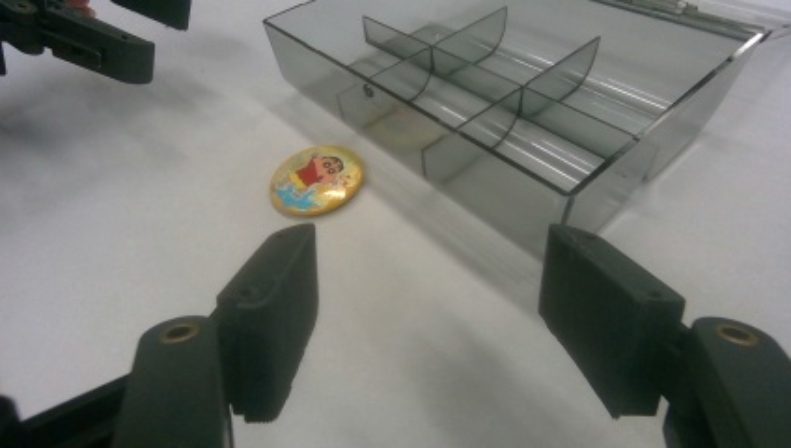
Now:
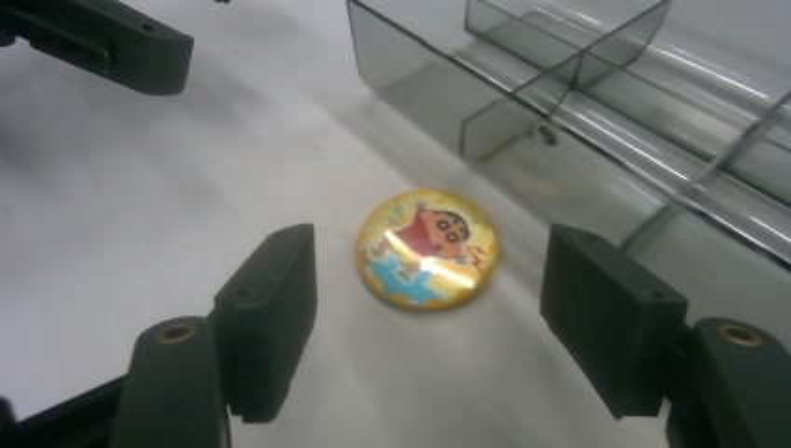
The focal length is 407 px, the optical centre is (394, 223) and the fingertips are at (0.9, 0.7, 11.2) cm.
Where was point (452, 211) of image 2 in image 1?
[334, 156]
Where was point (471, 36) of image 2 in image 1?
[371, 47]
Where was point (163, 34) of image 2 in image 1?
[134, 40]
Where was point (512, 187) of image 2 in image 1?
[383, 142]
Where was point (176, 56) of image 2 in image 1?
[144, 56]
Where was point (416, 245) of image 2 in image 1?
[307, 177]
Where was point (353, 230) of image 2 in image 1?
[270, 175]
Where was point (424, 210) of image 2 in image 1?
[316, 157]
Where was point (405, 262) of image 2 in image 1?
[299, 187]
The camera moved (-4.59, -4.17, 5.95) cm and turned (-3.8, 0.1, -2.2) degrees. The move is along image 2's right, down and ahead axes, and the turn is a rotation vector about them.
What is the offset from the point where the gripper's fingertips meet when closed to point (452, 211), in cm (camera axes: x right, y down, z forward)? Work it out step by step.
Match in image 1: (334, 156)
Lens distortion: small
Without the rotation = (334, 156) rotated by (3.8, -0.1, 2.2) degrees = (336, 126)
Parallax in x = 336 − 452 = -116 px
Pixels from centre = 336 − 394 = -58 px
Depth = (focal length × move right − pixels from centre × move ahead) ÷ parallax = (407 × (-4.59) − (-58) × 5.95) ÷ (-116) = (-1868.13 − (-345.1)) ÷ (-116) = -1523.03 ÷ (-116) = 13.1 cm
Right of the camera = (x − centre x) × depth ÷ focal length = (452 − 394) × 13.1 ÷ 407 = 1.9 cm
Down from the camera = (y − centre y) × depth ÷ focal length = (211 − 223) × 13.1 ÷ 407 = -0.4 cm
From the fingertips = (right, down, depth) − fingertips = (1.9, -0.4, 13.1) − (0.9, 0.7, 11.2) = (1.0, -1.1, 1.9) cm
If I closed now, would that point be between the fingertips? no
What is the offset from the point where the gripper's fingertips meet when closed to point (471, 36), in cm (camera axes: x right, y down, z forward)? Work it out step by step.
Match in image 1: (371, 47)
Lens distortion: small
Without the rotation = (371, 47) rotated by (3.8, -0.1, 2.2) degrees = (377, 13)
Parallax in x = 377 − 471 = -94 px
Pixels from centre = 377 − 394 = -17 px
Depth = (focal length × move right − pixels from centre × move ahead) ÷ parallax = (407 × (-4.59) − (-17) × 5.95) ÷ (-94) = (-1868.13 − (-101.15)) ÷ (-94) = -1766.98 ÷ (-94) = 18.8 cm
Right of the camera = (x − centre x) × depth ÷ focal length = (471 − 394) × 18.8 ÷ 407 = 3.6 cm
Down from the camera = (y − centre y) × depth ÷ focal length = (36 − 223) × 18.8 ÷ 407 = -8.6 cm
From the fingertips = (right, down, depth) − fingertips = (3.6, -8.6, 18.8) − (0.9, 0.7, 11.2) = (2.7, -9.3, 7.6) cm
If I closed now, would that point be between the fingertips? no
